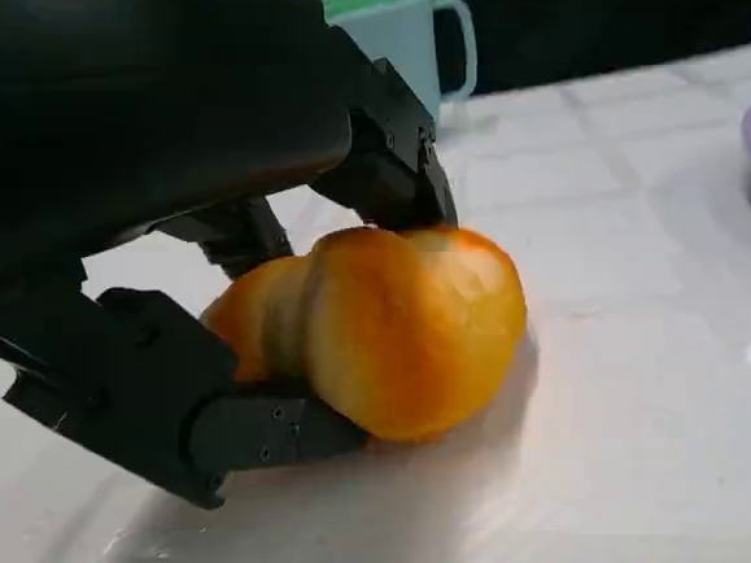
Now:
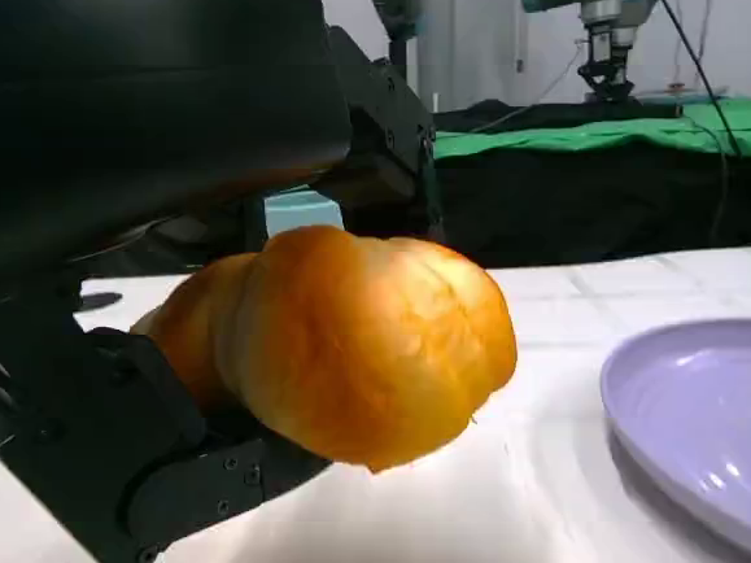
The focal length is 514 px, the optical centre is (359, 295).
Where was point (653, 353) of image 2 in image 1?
out of view
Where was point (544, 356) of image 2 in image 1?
[666, 145]
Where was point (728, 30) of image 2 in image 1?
out of view
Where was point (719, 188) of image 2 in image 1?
out of view
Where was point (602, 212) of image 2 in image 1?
[719, 7]
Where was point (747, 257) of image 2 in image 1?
out of view
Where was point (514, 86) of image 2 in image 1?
out of view
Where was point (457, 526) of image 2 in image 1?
[595, 289]
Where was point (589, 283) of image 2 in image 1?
[711, 75]
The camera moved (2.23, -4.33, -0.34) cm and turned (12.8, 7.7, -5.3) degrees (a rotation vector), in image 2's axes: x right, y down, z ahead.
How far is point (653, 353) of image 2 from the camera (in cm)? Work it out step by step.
Same point in image 1: out of view, so can't triangulate
Depth by eye ≈ 28.9 cm
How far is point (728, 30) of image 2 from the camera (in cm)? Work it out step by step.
Same point in image 1: out of view, so can't triangulate
Depth by eye ≈ 161.0 cm
